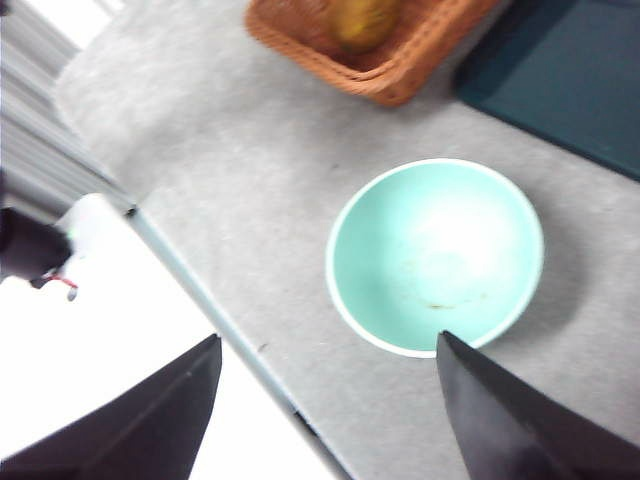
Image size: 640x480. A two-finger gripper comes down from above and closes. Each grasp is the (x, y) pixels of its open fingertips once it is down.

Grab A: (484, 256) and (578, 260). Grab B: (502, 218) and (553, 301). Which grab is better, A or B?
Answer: A

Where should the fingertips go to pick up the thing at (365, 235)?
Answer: [[318, 281], [390, 277]]

